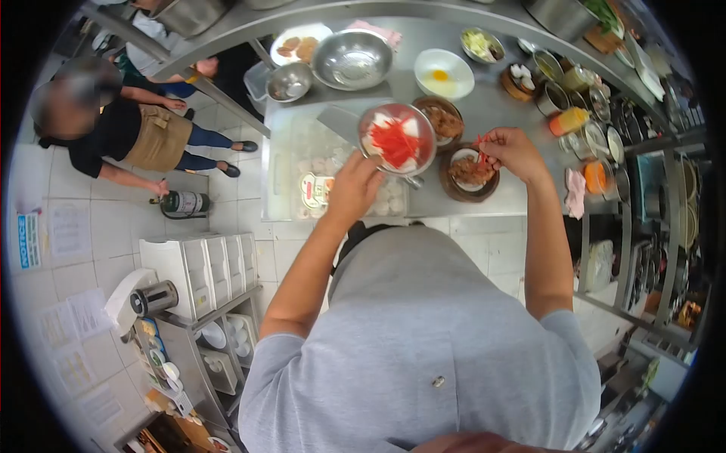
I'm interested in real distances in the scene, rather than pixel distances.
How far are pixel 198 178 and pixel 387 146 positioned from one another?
191.0cm

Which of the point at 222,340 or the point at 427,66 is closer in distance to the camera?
the point at 427,66

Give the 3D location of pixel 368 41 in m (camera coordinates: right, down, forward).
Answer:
(0.015, -0.538, 0.531)

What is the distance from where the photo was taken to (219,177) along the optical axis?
5.230 feet

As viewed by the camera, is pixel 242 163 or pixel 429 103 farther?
pixel 242 163

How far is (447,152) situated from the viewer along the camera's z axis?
23.39 inches

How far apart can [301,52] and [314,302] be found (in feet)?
2.71

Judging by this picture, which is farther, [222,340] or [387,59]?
[222,340]

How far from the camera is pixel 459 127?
549 mm

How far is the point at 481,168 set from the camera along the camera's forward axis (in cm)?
54.1

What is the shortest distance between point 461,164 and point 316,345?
1.699 feet

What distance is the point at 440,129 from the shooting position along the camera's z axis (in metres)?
0.55

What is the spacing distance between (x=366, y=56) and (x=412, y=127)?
0.40m

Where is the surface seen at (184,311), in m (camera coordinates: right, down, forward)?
(-0.843, 0.415, 0.795)

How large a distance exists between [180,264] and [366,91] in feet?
3.46

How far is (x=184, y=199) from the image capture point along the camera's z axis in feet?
3.80

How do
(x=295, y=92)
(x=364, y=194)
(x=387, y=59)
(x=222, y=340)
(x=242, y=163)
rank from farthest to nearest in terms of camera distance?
(x=242, y=163) > (x=222, y=340) > (x=295, y=92) > (x=387, y=59) > (x=364, y=194)

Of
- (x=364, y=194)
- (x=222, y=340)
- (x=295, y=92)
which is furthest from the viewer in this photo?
(x=222, y=340)

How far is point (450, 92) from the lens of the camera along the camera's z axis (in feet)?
2.06

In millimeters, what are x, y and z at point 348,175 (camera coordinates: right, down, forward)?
(-27, -84, 400)

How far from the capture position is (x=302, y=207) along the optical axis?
577 millimetres

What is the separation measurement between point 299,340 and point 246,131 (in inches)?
65.42

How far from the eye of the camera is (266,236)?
5.069 ft
